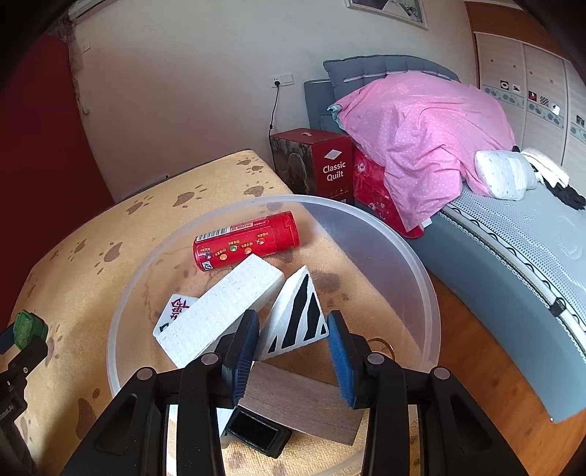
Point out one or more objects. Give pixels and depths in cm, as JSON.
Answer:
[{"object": "bowl", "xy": [418, 266], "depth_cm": 12.8}, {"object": "striped wedge", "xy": [297, 319], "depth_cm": 11.6}]

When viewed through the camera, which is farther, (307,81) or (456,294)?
(307,81)

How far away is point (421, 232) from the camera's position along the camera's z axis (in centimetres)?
93.2

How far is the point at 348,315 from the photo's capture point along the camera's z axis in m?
0.148

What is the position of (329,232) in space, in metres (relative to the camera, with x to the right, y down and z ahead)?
(0.032, -0.023, 0.201)

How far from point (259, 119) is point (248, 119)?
0.252 ft

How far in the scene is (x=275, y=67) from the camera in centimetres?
112.5

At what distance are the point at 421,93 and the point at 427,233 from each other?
73.5 cm

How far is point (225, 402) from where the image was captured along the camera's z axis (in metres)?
0.062

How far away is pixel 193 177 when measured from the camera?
388mm

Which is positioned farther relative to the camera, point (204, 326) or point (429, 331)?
point (204, 326)

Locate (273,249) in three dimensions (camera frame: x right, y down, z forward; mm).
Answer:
(-18, -7, 184)

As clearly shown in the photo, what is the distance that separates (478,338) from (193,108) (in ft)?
6.499

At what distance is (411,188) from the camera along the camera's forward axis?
0.885 meters

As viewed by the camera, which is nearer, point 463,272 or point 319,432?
point 319,432

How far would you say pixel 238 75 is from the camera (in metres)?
1.082

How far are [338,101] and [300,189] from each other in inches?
25.68

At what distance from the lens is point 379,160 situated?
1016 mm
